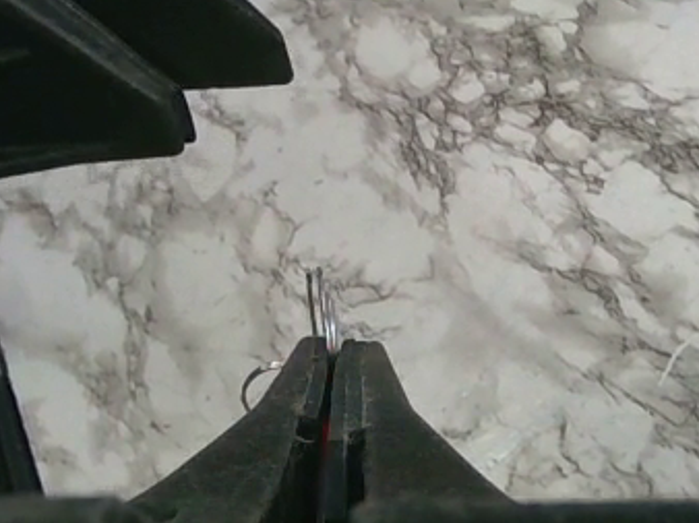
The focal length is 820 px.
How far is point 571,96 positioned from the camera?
0.50 metres

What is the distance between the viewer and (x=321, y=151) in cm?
56.5

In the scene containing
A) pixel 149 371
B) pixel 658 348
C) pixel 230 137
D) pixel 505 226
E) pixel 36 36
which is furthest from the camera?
pixel 230 137

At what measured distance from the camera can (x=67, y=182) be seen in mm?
671

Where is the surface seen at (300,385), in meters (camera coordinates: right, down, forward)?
(-0.007, 0.018, 0.117)

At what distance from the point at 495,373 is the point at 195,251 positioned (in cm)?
24.0

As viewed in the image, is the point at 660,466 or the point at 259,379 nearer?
the point at 660,466

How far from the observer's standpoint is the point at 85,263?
594 mm

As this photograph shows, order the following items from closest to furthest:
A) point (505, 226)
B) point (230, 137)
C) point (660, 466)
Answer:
1. point (660, 466)
2. point (505, 226)
3. point (230, 137)

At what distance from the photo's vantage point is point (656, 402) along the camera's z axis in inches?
14.17

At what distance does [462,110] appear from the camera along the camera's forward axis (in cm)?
53.4

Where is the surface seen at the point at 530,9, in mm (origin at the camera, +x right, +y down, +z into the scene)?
(129, -179, 572)

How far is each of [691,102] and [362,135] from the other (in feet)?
0.70

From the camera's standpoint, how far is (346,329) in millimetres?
457

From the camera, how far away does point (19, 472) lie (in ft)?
1.59

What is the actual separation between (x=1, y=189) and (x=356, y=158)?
1.135 feet

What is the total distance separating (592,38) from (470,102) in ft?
0.29

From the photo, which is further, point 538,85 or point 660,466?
point 538,85

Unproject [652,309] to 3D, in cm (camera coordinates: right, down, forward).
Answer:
(14.7, 2.3, 38.9)

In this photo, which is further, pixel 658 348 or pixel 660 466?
pixel 658 348

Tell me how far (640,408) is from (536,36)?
0.29 metres

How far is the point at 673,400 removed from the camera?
0.36 meters

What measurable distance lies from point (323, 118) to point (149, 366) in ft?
0.70
